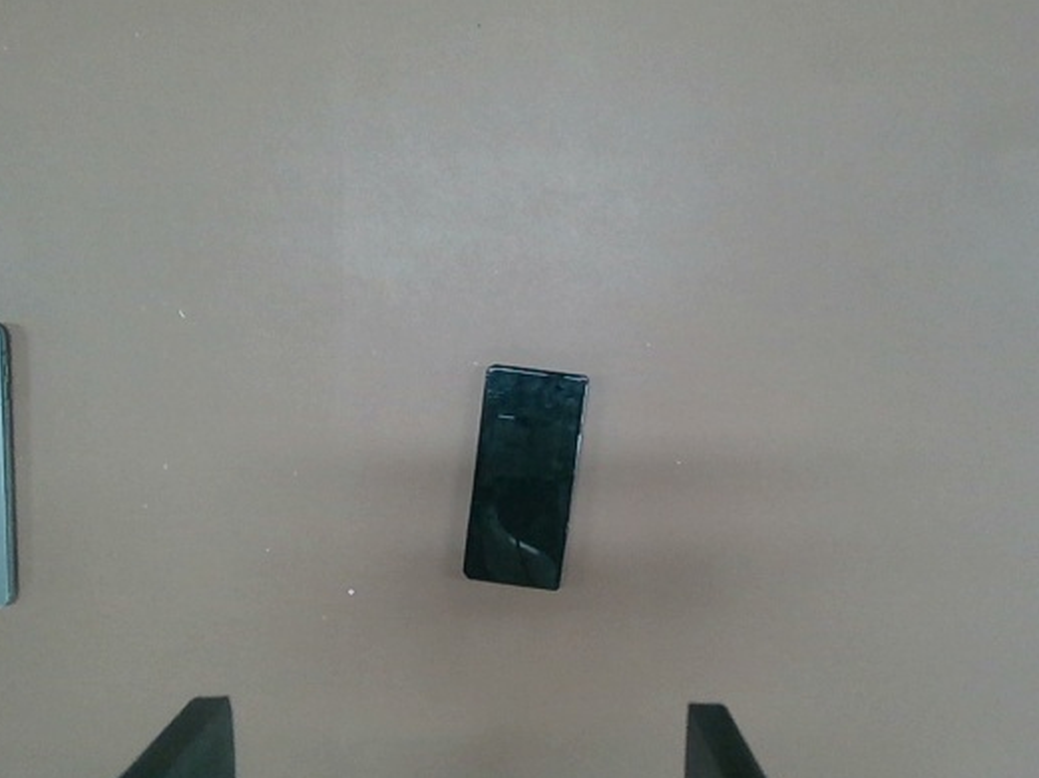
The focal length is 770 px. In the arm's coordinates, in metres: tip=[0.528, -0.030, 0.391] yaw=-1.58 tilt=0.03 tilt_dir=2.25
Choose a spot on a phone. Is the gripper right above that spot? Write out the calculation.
Phone: pixel (534, 408)
Going straight down, the gripper lands at: (509, 452)
Error right in the picture ≈ 0.019 m
Error up in the picture ≈ 0.031 m
Picture right, in the arm's axes = (cos(yaw), sin(yaw)) = (cos(-1.58), sin(-1.58)) = (-0.009, -1.000)
Picture up, in the arm's axes = (-sin(yaw), cos(yaw)) = (1.000, -0.009)
Move = error right * picture right + error up * picture up = 0.019 * (-0.009, -1.000) + 0.031 * (1.000, -0.009) = (0.031, -0.019) m
Goal = tip + move = (0.528, -0.030) + (0.031, -0.019) = (0.559, -0.049) m
Length of the move = sqrt(0.031^2 + (-0.019)^2) = 0.036 m
Lined up (within 0.02 m)? 0.036 >= 0.02, so no
